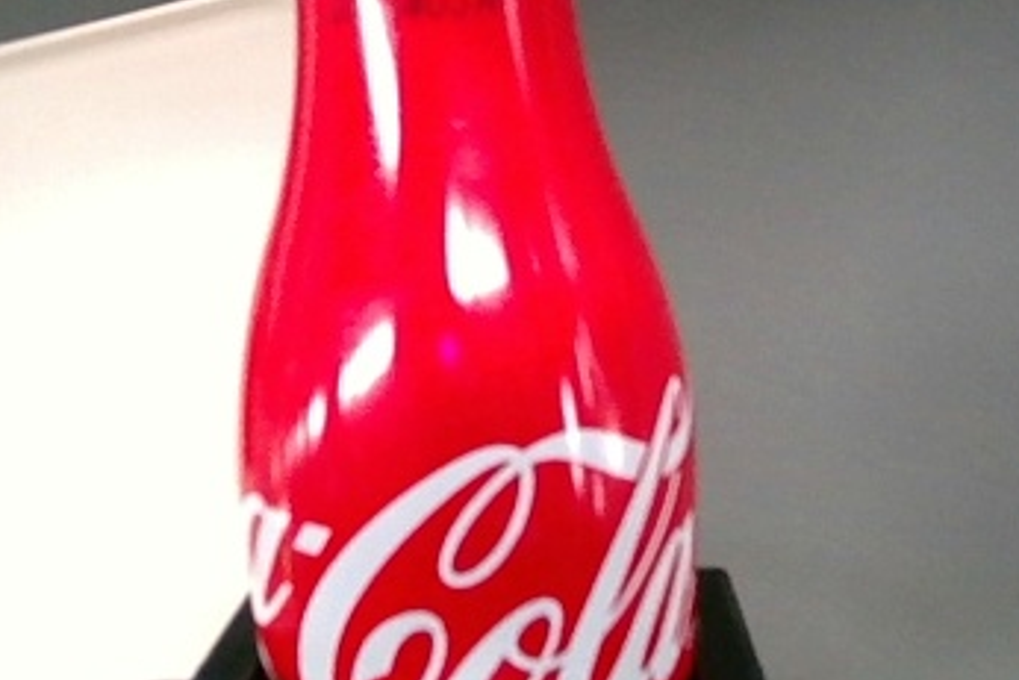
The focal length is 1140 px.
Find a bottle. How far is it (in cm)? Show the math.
Position in the image: (469, 454)
Edge pixels: (257, 292), (664, 292)
Size in the image = 664 - 257 = 407 px
Actual size ≈ 4.2 cm
Depth = focal length × actual size / size in the image = 1140 × 4.2 / 407 = 11.8 cm
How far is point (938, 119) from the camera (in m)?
0.345
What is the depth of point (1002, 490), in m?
0.356
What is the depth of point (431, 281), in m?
0.108
